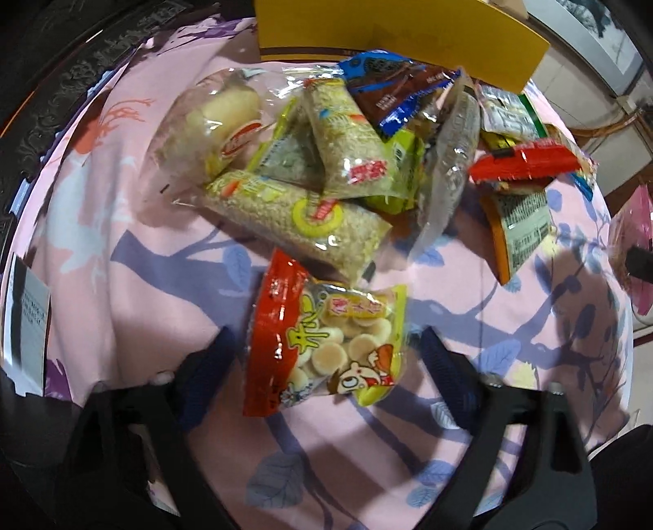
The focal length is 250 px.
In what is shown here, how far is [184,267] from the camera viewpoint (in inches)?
5.07

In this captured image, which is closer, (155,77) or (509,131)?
(509,131)

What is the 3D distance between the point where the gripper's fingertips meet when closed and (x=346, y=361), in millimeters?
35

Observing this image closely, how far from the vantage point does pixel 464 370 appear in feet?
0.246

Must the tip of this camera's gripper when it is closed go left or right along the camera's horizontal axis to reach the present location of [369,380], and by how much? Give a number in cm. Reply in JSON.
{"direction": "right", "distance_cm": 1.7}

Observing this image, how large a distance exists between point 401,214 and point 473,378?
10.3 cm

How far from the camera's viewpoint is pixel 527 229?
0.122 metres

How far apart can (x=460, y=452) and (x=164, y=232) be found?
225mm

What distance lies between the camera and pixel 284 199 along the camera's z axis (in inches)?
4.48

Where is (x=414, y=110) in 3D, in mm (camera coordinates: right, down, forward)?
(58, -98, 135)

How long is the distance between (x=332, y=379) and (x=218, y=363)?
4.7 cm

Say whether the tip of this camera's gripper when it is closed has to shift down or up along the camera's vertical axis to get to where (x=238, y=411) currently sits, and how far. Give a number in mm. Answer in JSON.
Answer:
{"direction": "down", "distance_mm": 41}

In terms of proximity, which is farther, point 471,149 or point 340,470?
point 471,149

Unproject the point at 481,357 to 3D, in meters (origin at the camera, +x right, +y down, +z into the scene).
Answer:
(0.092, 0.058, 0.119)

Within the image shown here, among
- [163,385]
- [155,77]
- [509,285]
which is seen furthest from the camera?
[155,77]

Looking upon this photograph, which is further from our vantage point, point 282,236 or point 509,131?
point 509,131

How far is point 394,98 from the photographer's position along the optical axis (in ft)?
0.439

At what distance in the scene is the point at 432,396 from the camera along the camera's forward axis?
0.365ft

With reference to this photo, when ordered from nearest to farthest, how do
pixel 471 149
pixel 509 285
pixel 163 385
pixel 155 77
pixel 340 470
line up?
pixel 163 385, pixel 340 470, pixel 471 149, pixel 509 285, pixel 155 77

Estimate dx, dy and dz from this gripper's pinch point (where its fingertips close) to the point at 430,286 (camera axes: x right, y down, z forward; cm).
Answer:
(5.9, -2.0, 0.2)

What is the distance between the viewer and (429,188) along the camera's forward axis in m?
0.102

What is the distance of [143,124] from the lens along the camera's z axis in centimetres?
16.5

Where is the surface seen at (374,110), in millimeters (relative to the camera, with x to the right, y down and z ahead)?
(30, -95, 137)

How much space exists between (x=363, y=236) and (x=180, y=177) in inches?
3.71

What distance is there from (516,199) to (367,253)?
0.106 metres

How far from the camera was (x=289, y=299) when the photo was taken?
4.08 inches
